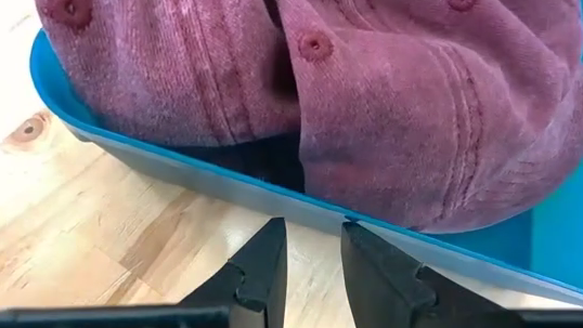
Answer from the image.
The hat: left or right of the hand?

right

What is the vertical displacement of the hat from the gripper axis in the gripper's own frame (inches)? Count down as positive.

-2

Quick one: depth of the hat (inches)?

4

